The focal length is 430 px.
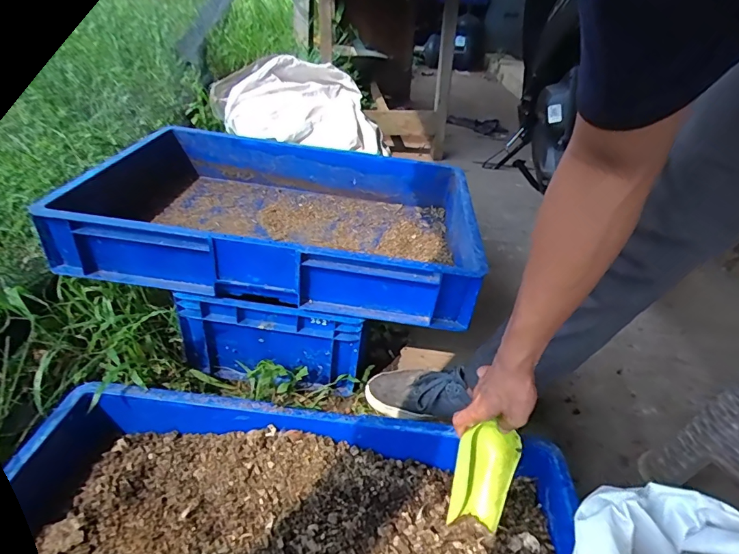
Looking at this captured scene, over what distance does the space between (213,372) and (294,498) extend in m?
0.33

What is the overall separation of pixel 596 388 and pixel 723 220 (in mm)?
524

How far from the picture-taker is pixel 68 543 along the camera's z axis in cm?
50.4

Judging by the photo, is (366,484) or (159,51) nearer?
(366,484)

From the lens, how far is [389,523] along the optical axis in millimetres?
552

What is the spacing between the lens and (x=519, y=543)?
54.5 cm

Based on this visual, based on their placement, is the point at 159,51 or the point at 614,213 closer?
the point at 614,213

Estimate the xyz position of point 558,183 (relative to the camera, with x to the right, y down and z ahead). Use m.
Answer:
(0.170, -0.084, 0.389)

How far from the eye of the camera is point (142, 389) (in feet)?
2.04

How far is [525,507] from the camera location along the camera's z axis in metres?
0.59

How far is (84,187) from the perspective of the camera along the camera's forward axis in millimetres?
733

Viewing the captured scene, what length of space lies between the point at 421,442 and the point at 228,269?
0.39m

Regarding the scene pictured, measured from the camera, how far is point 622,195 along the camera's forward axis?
35.9cm

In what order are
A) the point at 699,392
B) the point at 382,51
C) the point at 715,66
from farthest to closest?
the point at 382,51
the point at 699,392
the point at 715,66

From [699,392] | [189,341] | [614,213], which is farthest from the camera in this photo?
[699,392]

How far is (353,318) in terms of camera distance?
0.70 m

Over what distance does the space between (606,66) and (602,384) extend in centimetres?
76.7

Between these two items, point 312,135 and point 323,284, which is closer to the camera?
point 323,284

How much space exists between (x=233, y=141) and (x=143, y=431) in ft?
2.07

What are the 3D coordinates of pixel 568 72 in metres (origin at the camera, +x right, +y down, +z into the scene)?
(0.529, -0.545, 1.145)

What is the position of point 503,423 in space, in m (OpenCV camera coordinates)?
(0.169, 0.185, 0.545)

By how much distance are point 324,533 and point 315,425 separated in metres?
0.14

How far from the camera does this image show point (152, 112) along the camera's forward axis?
151.5cm
